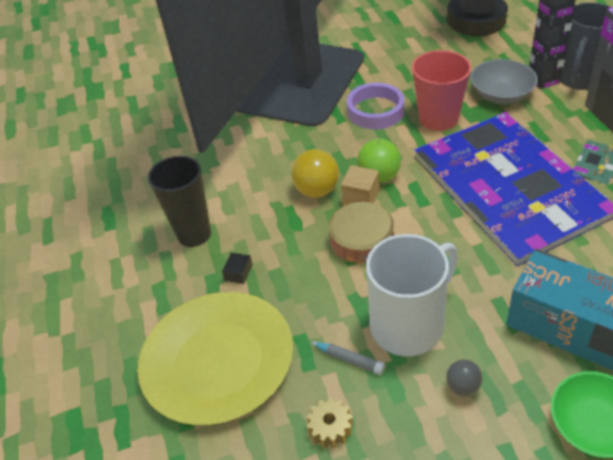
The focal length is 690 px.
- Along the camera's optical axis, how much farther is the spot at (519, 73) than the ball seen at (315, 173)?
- 17.3 cm.
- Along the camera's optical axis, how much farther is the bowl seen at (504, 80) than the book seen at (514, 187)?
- 18.5 cm.
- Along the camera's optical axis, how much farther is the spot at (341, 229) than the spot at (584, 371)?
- 16.6 cm.
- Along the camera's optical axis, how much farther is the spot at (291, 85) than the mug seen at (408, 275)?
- 34.2 cm.
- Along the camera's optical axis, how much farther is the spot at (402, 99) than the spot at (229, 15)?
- 17.4 cm.
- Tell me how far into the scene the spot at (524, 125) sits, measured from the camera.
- 104.0 cm.
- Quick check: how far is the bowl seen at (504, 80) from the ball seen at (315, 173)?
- 40.6 cm.
